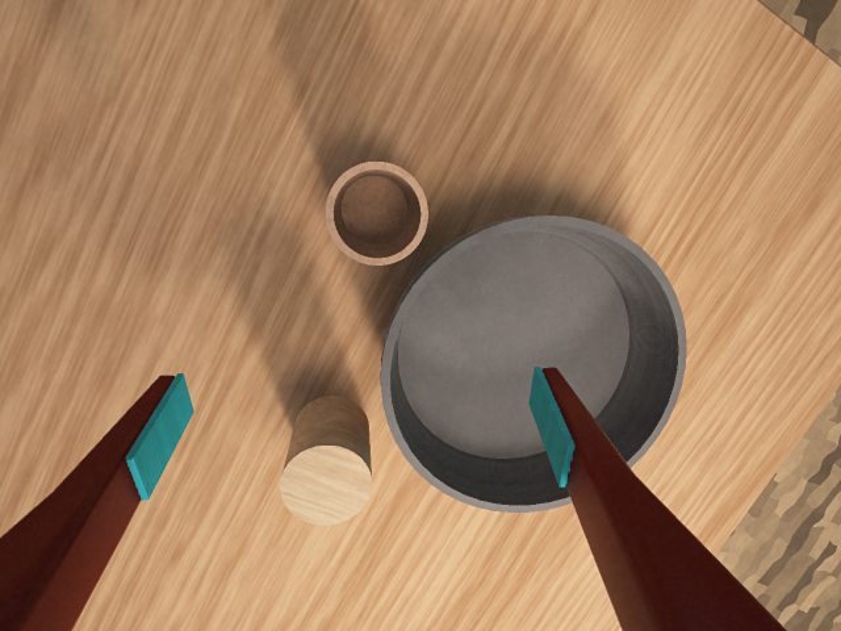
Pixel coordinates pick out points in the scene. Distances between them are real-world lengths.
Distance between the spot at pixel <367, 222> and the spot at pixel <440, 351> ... 5.9 cm
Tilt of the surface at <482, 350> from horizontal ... 0 deg
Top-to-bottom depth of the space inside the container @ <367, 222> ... 2.9 cm
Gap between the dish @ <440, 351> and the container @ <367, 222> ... 0.7 cm
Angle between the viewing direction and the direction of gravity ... 17 deg
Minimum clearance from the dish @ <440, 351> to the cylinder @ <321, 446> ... 1.2 cm
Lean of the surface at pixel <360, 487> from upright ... 90 deg
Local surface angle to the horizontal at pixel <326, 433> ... 90 deg
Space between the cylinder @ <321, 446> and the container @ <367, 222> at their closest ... 6.3 cm
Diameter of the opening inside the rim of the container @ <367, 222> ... 2.8 cm
